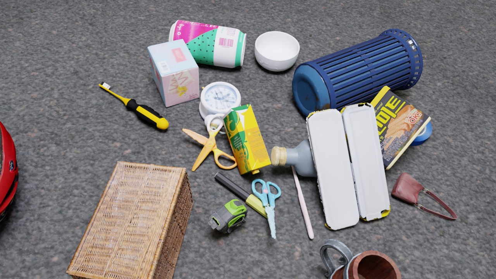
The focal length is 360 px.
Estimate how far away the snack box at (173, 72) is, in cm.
74.5
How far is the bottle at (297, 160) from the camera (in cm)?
65.2
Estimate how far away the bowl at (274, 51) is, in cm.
84.0
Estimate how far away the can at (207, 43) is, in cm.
81.1
